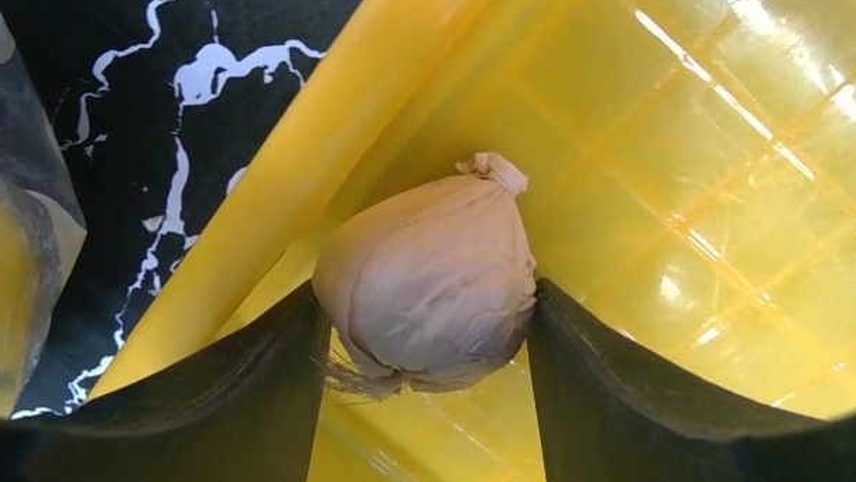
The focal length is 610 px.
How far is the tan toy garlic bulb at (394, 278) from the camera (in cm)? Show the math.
Real size: about 4.8 cm
Endpoints: (312, 287), (535, 264)
Size in the image = sqrt((535 - 312)^2 + (287 - 264)^2) = 224 px
Distance = focal length * real size / size in the image = 610 * 4.8 / 224 = 13.1 cm
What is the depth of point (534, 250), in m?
0.149
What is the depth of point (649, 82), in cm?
12.7
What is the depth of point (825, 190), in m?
0.127
